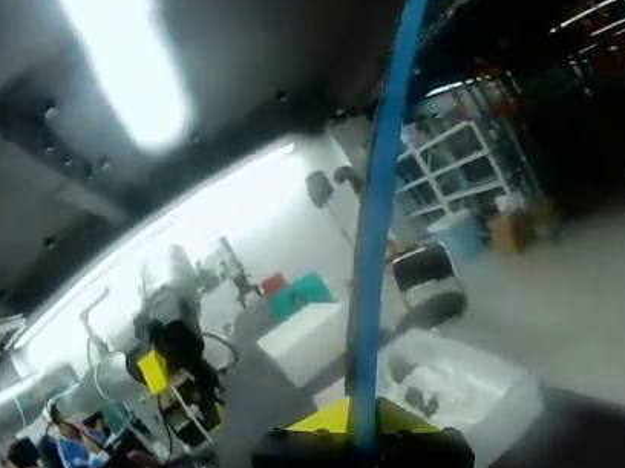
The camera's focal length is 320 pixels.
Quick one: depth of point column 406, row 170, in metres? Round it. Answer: 4.6 meters
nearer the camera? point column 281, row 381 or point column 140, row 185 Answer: Point column 281, row 381
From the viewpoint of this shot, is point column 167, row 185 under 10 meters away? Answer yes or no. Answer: Yes
